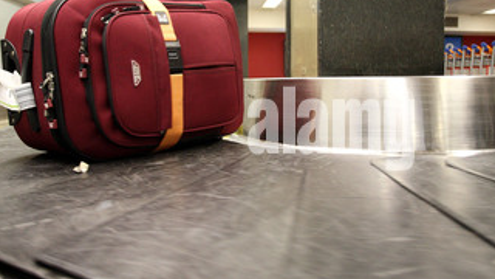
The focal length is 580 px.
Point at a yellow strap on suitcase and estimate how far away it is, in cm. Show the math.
Pixel: (174, 67)
Edges: (161, 2), (178, 141)
Apparent size = sqrt((178 - 161)^2 + (141 - 2)^2) = 140 px
Physical size ≈ 40.0 cm
Distance = focal length * physical size / apparent size = 580 * 40.0 / 140 = 165.7 cm
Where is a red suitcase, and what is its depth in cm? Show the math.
Pixel: (126, 73)
Edges: (8, 70), (240, 70)
Apparent size = 240 - 8 = 232 px
Physical size ≈ 61.8 cm
Distance = focal length * physical size / apparent size = 580 * 61.8 / 232 = 154.5 cm
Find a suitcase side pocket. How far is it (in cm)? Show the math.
Pixel: (138, 75)
Edges: (129, 13), (147, 137)
Apparent size = sqrt((147 - 129)^2 + (137 - 13)^2) = 125 px
Physical size ≈ 33.4 cm
Distance = focal length * physical size / apparent size = 580 * 33.4 / 125 = 155.0 cm
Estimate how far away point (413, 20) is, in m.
2.07
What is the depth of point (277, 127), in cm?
185.3
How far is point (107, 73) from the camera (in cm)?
148.1
